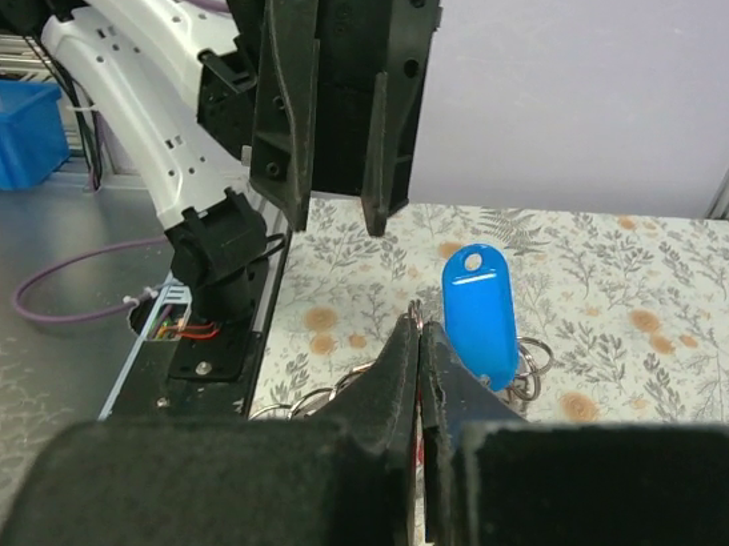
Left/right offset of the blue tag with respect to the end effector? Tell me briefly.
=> Estimate: 16 millimetres right.
